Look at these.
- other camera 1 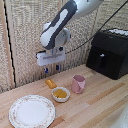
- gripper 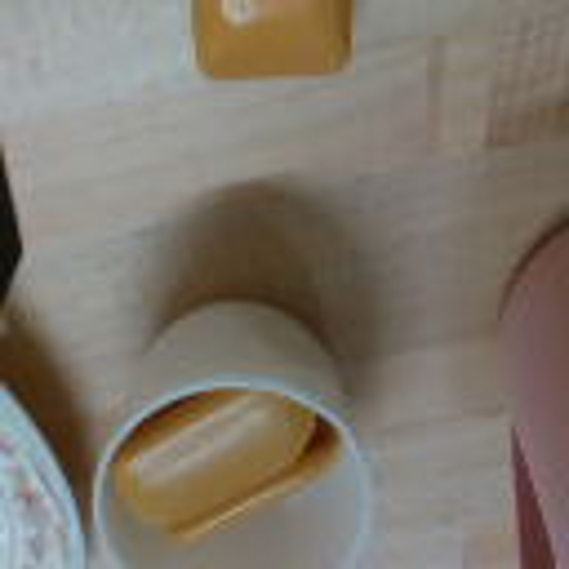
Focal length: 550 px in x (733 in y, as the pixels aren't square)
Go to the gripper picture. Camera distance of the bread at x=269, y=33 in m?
Approximately 0.15 metres.
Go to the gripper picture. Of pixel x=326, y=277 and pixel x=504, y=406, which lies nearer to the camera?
Pixel x=326, y=277.
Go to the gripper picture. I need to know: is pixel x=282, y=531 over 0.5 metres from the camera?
No.
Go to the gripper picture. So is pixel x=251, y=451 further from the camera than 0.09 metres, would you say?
Yes.
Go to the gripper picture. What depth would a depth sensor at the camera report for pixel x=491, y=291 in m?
Approximately 0.23 metres.
